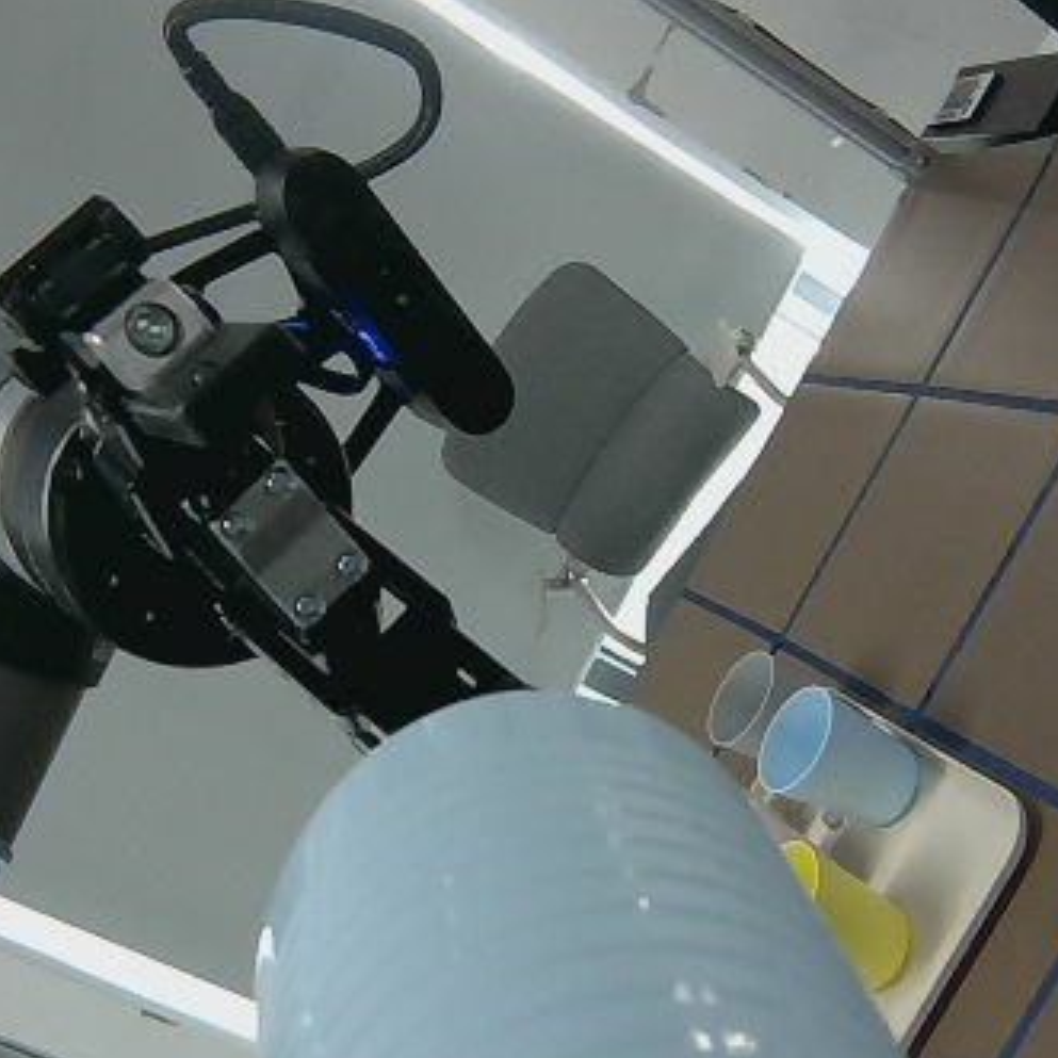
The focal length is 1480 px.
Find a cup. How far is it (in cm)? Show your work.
Location: (823, 752)
Edge pixels: (769, 730), (917, 782)
Apparent size = sqrt((917 - 769)**2 + (782 - 730)**2) = 157 px
True size ~ 10.2 cm
Depth = focal length * true size / apparent size = 1480 * 10.2 / 157 = 96.2 cm
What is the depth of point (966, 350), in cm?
119.8
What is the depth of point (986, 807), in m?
0.907
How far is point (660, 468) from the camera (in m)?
2.451
